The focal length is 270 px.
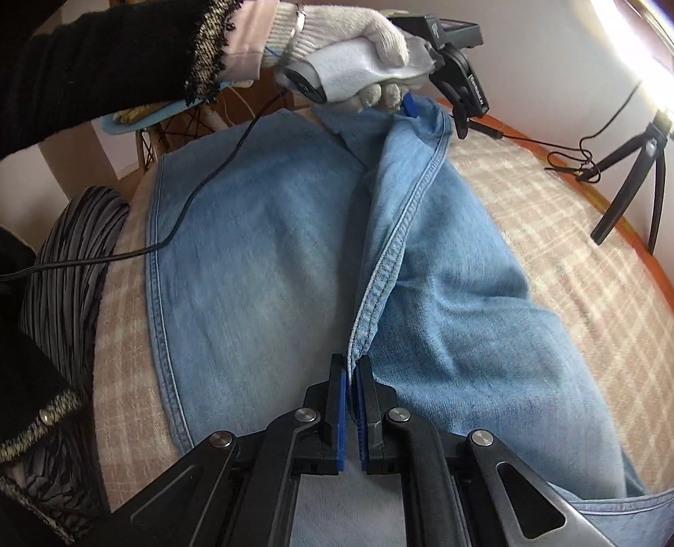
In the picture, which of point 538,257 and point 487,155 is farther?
point 487,155

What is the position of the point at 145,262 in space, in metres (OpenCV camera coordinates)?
(-0.182, -0.013, 0.211)

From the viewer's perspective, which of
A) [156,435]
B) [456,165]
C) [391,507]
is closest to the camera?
[391,507]

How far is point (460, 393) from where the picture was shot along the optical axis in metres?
0.11

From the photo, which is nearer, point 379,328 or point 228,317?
point 379,328

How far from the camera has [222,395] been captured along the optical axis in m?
0.14

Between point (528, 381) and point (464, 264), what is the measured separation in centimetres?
7.7

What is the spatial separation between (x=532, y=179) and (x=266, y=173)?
31.6 cm

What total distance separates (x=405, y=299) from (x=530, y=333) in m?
0.08

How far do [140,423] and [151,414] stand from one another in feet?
0.04

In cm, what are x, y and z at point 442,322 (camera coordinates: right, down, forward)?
(5.4, 2.5, 13.1)

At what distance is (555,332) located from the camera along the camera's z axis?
12.0cm

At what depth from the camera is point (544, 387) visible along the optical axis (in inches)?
3.88

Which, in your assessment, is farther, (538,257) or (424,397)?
(538,257)

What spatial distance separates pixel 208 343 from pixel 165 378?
0.04 meters

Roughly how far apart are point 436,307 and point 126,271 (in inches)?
10.86

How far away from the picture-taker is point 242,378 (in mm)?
141

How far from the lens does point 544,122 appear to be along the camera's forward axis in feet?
1.00

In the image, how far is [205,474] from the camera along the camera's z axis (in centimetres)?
4.7

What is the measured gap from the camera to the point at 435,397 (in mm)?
107

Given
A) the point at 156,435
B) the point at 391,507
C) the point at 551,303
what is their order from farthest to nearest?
the point at 551,303 → the point at 156,435 → the point at 391,507

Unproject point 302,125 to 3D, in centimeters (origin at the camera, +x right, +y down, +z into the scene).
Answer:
(-4.7, -20.1, 32.9)

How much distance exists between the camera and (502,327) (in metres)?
0.12
